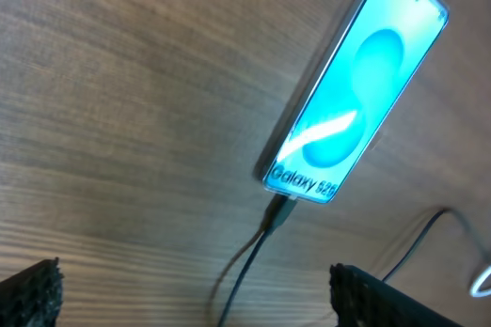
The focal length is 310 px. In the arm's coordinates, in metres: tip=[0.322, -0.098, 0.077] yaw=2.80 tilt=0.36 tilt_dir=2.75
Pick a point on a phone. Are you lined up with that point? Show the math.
Phone: at (388, 31)
Where the gripper would land: (144, 159)
Error right in the picture ≈ 0.150 m
Error up in the picture ≈ 0.066 m
Picture right, in the arm's axes = (cos(yaw), sin(yaw)) = (cos(2.80), sin(2.80)) = (-0.942, 0.335)
Picture up, in the arm's axes = (-sin(yaw), cos(yaw)) = (-0.335, -0.942)
Move = error right × picture right + error up × picture up = 0.150 × (-0.942, 0.335) + 0.066 × (-0.335, -0.942) = (-0.163, -0.012) m
Target = tip + move = (0.322, -0.098) + (-0.163, -0.012) = (0.159, -0.110) m
Length of the move = √((-0.163)² + (-0.012)²) = 0.163 m
Lined up (within 0.02 m)? 0.163 ≥ 0.02, so no
